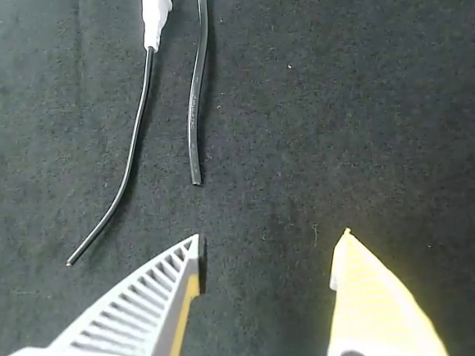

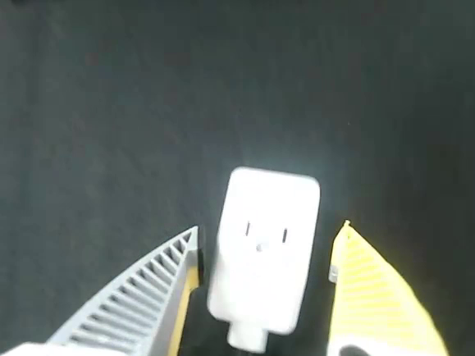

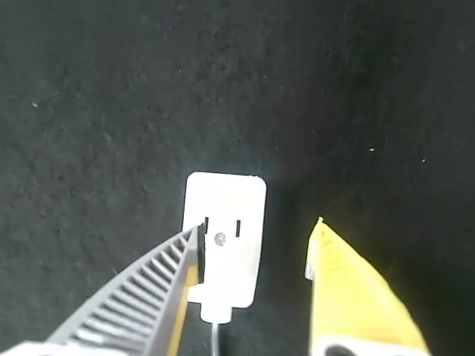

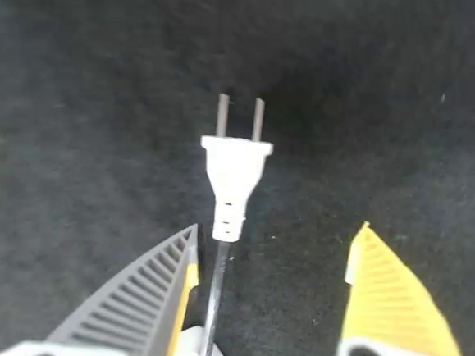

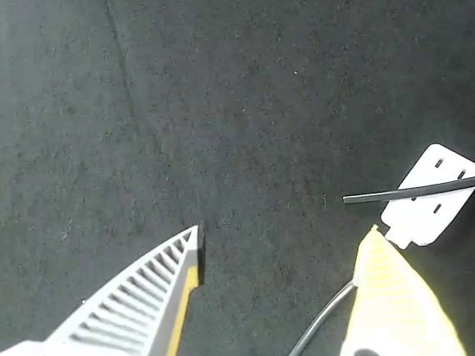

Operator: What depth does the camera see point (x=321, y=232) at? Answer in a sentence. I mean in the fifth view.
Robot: The z-distance from the camera to point (x=321, y=232) is 0.235 m.
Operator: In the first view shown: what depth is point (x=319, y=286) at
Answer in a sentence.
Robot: Point (x=319, y=286) appears at a camera distance of 0.162 m.
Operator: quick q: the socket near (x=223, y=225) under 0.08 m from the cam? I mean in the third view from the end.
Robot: No
